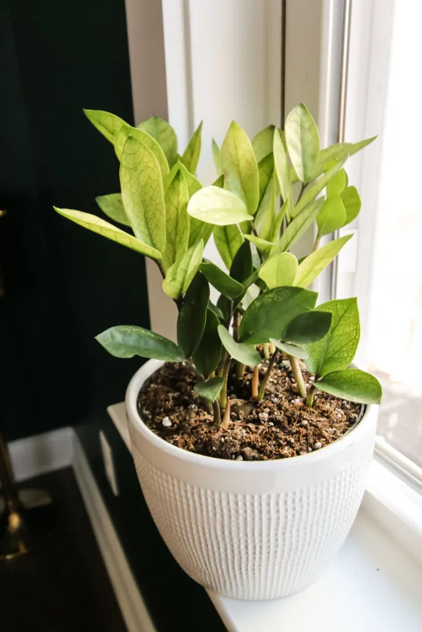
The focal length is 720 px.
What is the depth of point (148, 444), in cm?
49.9
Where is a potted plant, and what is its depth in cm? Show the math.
Pixel: (241, 353)
Edges: (230, 126), (272, 597)
Apparent size = √((272 − 230)² + (597 − 126)²) = 473 px
True size ≈ 32.7 cm
Depth = focal length × true size / apparent size = 720 × 32.7 / 473 = 49.8 cm
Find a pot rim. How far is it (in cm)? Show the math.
Pixel: (235, 464)
Edges: (126, 415), (346, 449)
Apparent size = √((346 − 126)² + (449 − 415)²) = 223 px
True size ≈ 15.0 cm
Depth = focal length × true size / apparent size = 720 × 15.0 / 223 = 48.4 cm
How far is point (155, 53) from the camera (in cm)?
62.2
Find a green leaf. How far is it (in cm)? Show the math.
Pixel: (143, 193)
Edges: (130, 136), (159, 252)
Apparent size = √((159 − 130)² + (252 − 136)²) = 120 px
True size ≈ 7.8 cm
Depth = focal length × true size / apparent size = 720 × 7.8 / 120 = 46.8 cm
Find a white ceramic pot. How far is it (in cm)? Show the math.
Pixel: (251, 506)
Edges: (143, 491), (351, 521)
Apparent size = √((351 − 143)² + (521 − 491)²) = 210 px
True size ≈ 14.2 cm
Depth = focal length × true size / apparent size = 720 × 14.2 / 210 = 48.7 cm
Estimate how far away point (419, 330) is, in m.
0.602
